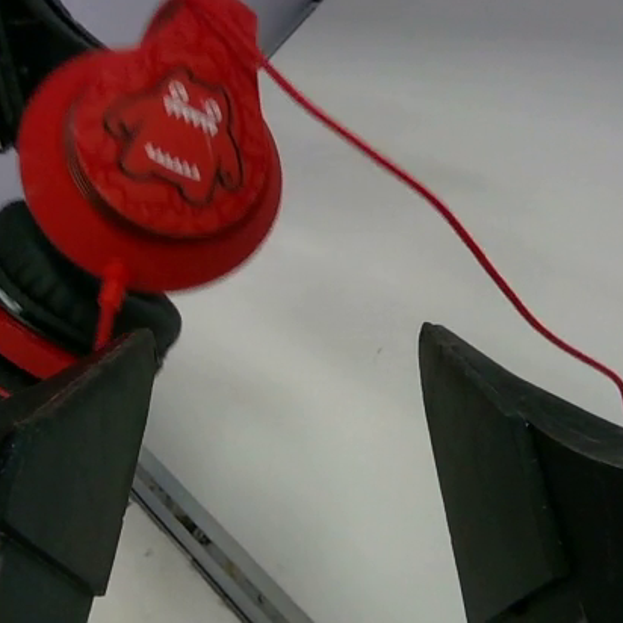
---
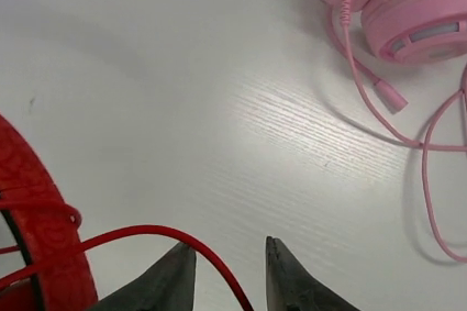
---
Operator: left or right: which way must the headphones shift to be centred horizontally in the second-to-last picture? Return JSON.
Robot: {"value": "right"}
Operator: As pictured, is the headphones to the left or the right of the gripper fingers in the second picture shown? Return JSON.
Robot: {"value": "right"}
